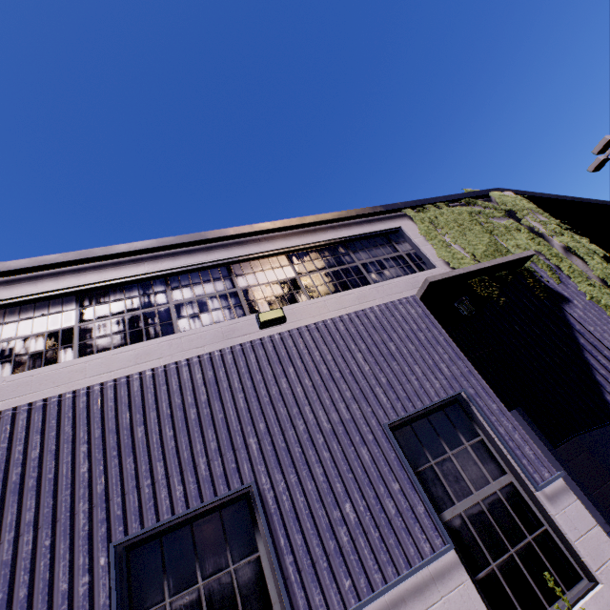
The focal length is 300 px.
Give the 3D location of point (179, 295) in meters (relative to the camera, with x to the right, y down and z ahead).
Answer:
(-2.30, -0.17, 5.59)

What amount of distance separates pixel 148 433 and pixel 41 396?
157 centimetres

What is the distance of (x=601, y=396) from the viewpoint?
6.20 metres

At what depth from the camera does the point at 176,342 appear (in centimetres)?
484

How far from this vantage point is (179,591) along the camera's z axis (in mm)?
3217

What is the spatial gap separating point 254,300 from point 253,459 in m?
2.76

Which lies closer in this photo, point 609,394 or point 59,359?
point 59,359

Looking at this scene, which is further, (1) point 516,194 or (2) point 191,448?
(1) point 516,194

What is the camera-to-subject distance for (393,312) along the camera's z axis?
228 inches

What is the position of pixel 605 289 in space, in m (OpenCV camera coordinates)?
(6.71, -0.35, 6.80)

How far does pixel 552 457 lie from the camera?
6.65 meters

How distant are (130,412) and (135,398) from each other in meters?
0.19

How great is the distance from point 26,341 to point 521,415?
32.4 ft

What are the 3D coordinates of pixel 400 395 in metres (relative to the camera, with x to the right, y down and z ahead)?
(1.49, 1.41, 4.76)

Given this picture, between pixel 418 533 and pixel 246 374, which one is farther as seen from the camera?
pixel 246 374

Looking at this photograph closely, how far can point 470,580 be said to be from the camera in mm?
3451

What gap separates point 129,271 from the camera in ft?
18.4

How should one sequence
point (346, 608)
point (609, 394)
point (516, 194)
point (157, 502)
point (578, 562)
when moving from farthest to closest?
point (516, 194) > point (609, 394) > point (578, 562) > point (157, 502) > point (346, 608)

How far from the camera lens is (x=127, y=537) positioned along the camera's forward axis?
328 cm

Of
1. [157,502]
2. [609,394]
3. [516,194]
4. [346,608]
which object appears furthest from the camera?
[516,194]

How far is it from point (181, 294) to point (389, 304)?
3.92 metres

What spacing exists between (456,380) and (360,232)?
12.7 feet

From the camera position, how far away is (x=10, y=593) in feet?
9.70
